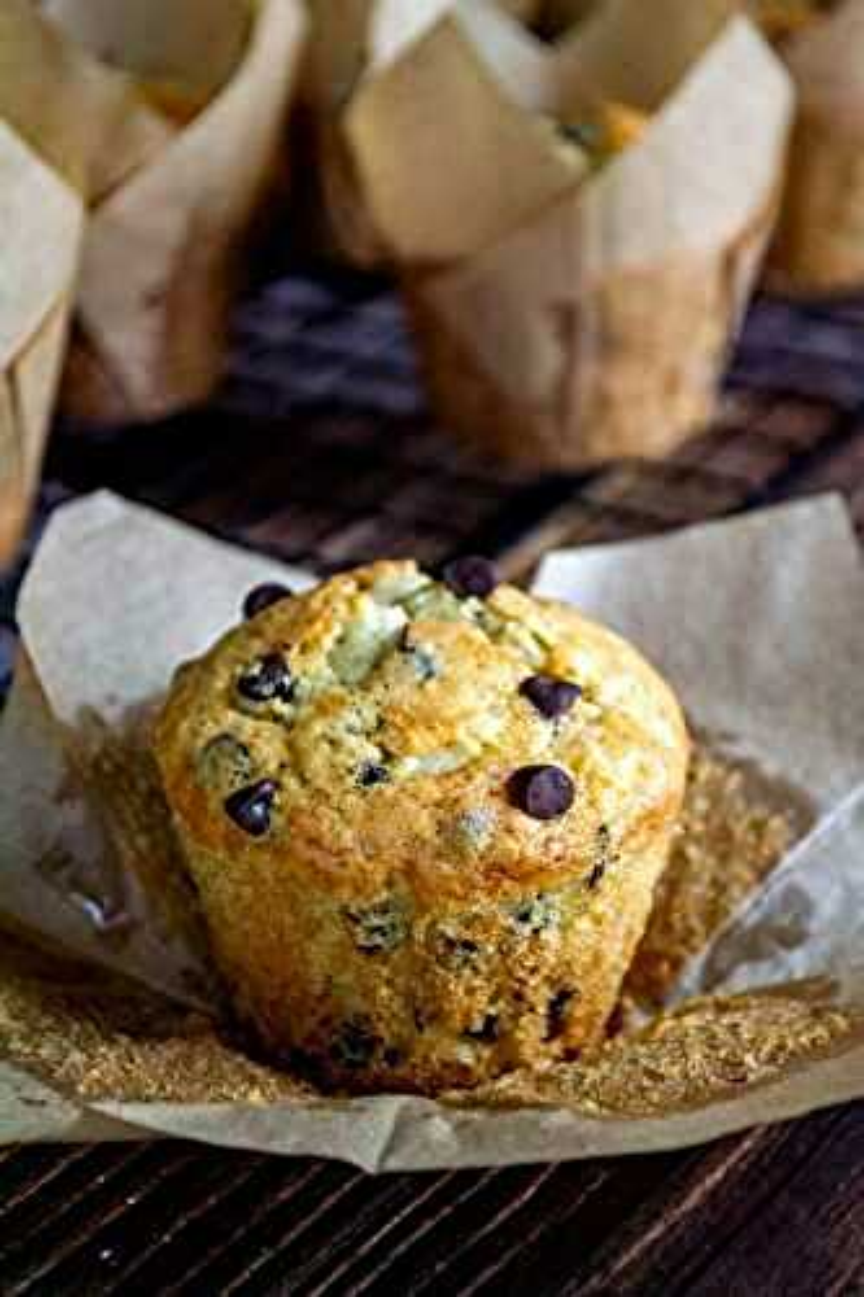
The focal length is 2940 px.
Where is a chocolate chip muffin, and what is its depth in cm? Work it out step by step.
Pixel: (421, 823)
Edge pixels: (354, 574), (489, 1077)
Span in the image = √((489 - 354)² + (1077 - 574)²) = 521 px
Real span ≈ 7.0 cm
Depth = focal length × real span / span in the image = 2940 × 7.0 / 521 = 39.5 cm
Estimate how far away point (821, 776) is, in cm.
44.0
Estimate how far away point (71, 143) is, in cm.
51.1
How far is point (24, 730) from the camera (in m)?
0.429
